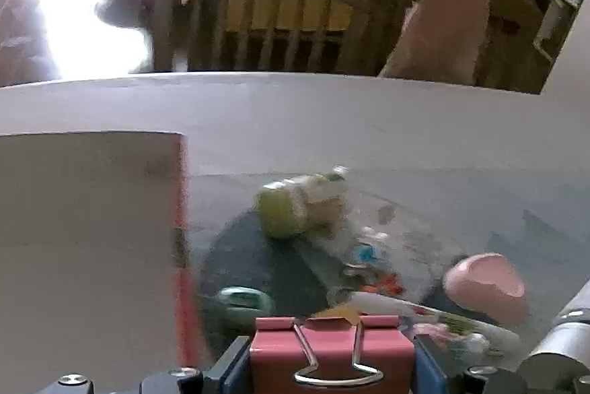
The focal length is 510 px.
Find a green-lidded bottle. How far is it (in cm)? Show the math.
Position in the image: (301, 203)
Opposite edges: (257, 214), (345, 197)
Size in pixels = sqrt((345 - 257)**2 + (214 - 197)**2) = 90 px
True size ~ 7.4 cm
Distance from the camera = focal length * true size / size in pixels = 510 * 7.4 / 90 = 41.9 cm
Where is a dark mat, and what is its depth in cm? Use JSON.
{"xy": [257, 264], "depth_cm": 39.8}
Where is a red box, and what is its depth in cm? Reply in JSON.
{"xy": [2, 250], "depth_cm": 34.6}
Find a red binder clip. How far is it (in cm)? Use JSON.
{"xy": [332, 362], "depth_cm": 14.8}
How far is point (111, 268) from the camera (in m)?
0.361
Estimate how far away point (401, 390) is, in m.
0.148
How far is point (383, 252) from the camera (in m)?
0.417
